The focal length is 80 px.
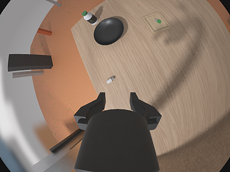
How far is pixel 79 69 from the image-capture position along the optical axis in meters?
1.52

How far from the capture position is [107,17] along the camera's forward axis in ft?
1.20

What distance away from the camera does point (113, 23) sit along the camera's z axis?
1.155 feet

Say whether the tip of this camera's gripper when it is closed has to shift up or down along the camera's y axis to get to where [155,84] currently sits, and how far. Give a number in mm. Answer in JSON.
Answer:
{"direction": "up", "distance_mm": 29}

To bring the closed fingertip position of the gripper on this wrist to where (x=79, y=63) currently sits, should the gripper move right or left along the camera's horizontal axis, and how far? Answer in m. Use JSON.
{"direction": "left", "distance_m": 0.703}

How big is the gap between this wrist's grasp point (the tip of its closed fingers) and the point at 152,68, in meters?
0.26

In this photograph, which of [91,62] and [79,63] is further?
[79,63]

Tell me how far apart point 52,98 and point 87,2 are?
2.91 meters

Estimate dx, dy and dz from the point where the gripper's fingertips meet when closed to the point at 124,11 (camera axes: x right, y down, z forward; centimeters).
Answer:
(4.5, -42.5, 17.0)

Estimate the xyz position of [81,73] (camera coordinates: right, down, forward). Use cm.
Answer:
(-64.3, -24.4, 151.1)

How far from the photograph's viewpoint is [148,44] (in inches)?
12.80

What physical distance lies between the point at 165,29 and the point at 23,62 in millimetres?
2479

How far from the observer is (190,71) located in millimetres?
269

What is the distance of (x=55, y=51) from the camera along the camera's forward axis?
5.827 ft

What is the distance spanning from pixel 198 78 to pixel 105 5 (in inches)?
26.05

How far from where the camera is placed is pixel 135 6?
0.991 feet

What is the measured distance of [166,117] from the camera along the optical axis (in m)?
0.34

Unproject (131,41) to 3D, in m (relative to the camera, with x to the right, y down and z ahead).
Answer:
(0.078, -0.207, 0.350)

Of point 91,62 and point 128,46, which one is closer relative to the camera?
point 128,46

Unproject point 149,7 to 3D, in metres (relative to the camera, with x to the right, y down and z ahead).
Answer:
(0.181, -0.417, 0.278)

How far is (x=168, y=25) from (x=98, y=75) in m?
0.44

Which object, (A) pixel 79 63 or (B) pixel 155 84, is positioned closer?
(B) pixel 155 84

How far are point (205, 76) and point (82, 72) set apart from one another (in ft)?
5.47

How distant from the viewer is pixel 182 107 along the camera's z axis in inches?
11.96

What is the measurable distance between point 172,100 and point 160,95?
68mm
